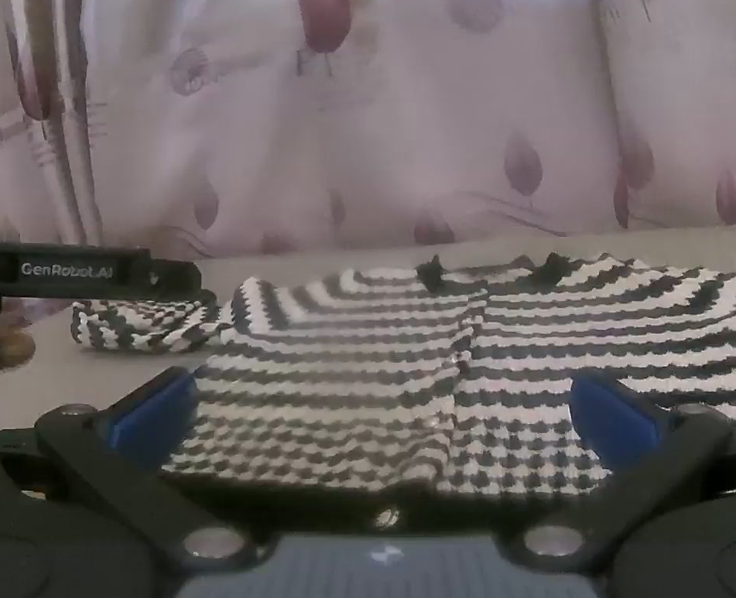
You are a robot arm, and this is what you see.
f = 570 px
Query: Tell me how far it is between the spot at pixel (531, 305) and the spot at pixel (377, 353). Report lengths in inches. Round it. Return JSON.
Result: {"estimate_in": 6}
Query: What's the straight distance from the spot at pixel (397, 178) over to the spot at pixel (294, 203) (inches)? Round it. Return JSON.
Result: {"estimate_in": 7}
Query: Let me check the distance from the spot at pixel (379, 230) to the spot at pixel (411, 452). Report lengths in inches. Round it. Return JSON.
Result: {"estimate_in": 22}
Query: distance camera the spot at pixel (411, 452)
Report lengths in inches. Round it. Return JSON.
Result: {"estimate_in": 13}
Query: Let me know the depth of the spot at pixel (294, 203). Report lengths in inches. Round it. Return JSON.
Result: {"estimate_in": 35}
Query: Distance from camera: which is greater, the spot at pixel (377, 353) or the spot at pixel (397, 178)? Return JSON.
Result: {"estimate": "spot at pixel (397, 178)"}
